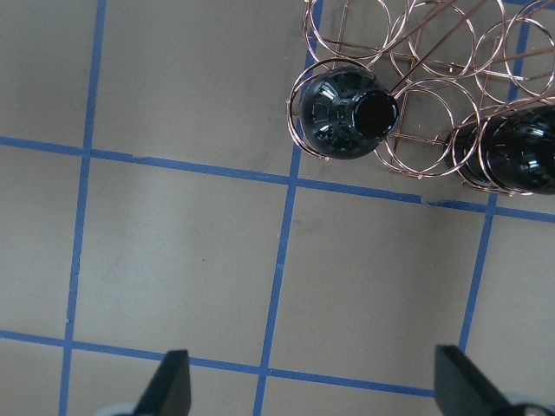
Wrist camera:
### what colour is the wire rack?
copper or rose gold

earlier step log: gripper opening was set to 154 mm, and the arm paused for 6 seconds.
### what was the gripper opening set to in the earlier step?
the gripper opening was set to 154 mm.

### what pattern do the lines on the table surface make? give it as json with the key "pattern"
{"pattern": "grid"}

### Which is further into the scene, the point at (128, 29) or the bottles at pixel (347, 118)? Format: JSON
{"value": "point at (128, 29)"}

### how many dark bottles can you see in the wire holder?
there are two dark bottles in view.

